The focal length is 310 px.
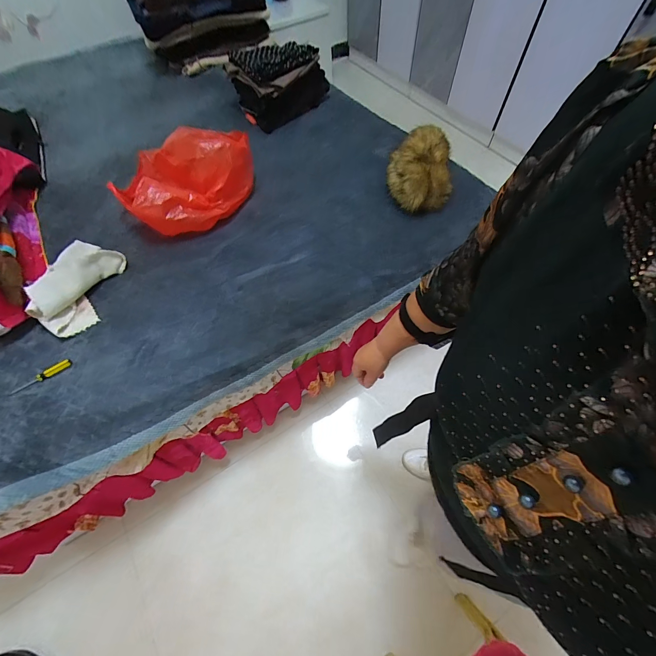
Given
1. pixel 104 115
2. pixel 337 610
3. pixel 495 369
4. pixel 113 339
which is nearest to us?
pixel 495 369

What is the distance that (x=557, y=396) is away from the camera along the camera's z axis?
18.3cm

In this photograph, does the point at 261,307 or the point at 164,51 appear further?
the point at 164,51

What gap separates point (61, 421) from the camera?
700mm

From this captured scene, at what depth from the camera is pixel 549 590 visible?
18.7 cm

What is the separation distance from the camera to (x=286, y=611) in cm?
92.3

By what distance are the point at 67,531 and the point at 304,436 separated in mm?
713

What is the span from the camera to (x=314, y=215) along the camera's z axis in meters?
0.982

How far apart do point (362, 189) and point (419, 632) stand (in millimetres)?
1319

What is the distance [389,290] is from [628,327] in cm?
77.4

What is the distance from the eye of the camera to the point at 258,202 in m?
1.050

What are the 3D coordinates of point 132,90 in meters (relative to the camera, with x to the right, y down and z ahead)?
(-0.863, -1.047, 1.382)

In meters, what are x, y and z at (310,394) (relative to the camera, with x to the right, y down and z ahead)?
(-0.067, 0.251, 1.187)

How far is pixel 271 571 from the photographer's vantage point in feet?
3.174

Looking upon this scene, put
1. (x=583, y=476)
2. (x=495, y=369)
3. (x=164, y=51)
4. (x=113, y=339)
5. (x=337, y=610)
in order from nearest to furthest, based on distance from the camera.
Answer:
(x=583, y=476) → (x=495, y=369) → (x=113, y=339) → (x=337, y=610) → (x=164, y=51)

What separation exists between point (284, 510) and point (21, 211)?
51.34 inches

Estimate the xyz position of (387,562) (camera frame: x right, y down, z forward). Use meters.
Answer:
(0.180, 0.708, 0.946)

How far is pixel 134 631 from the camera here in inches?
34.92

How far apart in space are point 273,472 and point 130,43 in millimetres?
2295

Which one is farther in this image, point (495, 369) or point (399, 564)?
point (399, 564)

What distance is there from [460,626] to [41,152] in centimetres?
214.3

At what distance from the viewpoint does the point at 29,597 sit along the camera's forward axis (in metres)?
0.908
